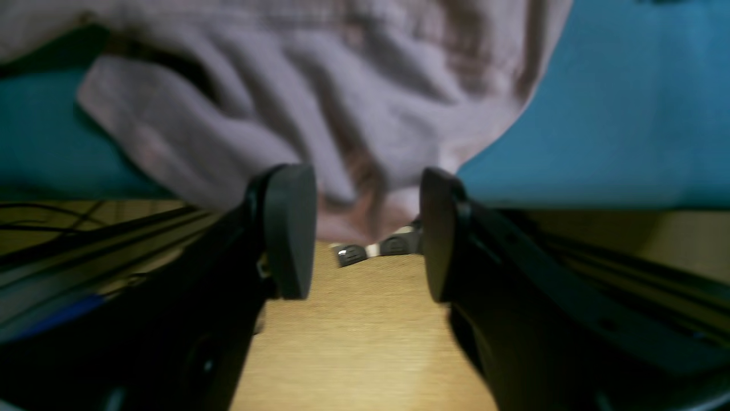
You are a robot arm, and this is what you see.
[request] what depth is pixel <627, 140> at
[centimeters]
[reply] 18 centimetres.
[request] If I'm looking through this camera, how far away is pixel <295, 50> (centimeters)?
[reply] 15 centimetres.
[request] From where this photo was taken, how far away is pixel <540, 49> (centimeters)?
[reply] 17 centimetres.
